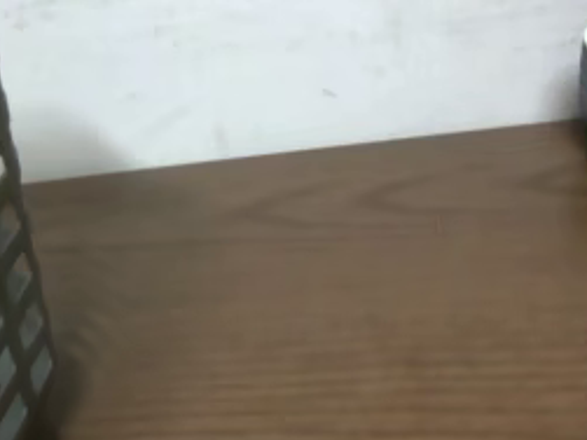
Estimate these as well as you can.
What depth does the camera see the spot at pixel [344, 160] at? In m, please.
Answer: around 0.592 metres
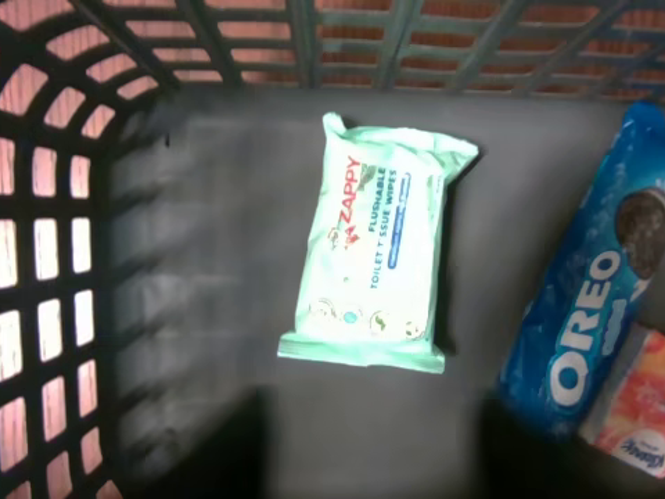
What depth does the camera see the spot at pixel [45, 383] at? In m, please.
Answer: around 0.203 metres
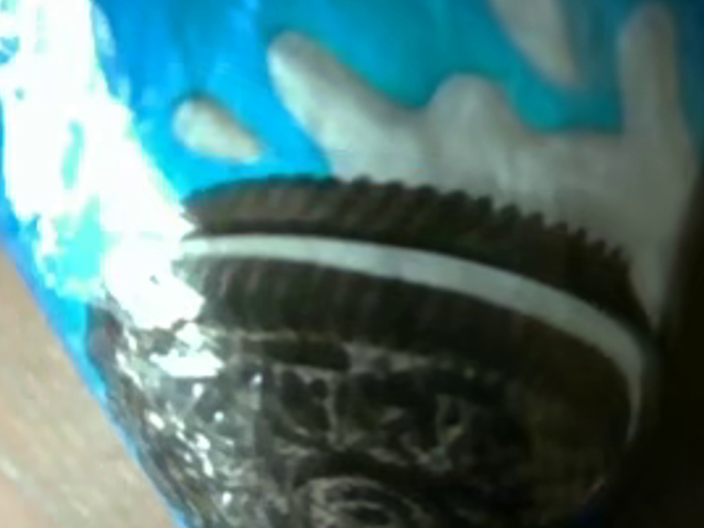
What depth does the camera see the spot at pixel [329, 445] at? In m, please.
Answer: around 0.061 metres
